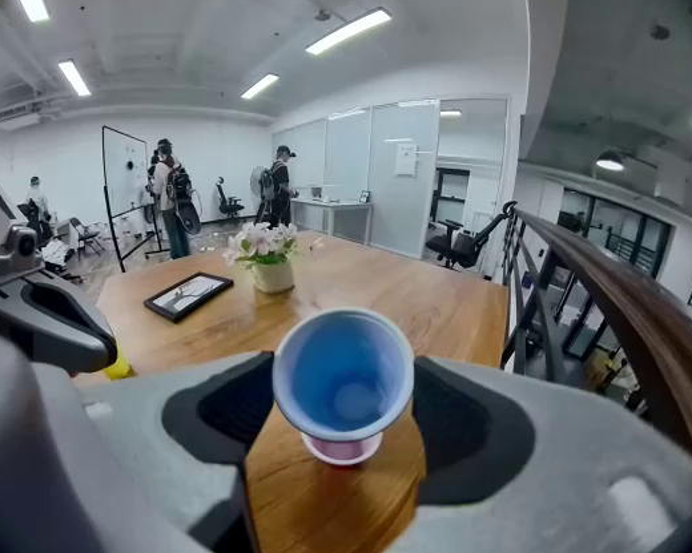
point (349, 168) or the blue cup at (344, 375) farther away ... point (349, 168)
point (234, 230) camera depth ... 13.2 ft
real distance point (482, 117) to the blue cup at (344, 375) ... 14.9 ft
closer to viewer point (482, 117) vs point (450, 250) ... point (450, 250)
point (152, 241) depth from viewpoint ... 9.7 ft
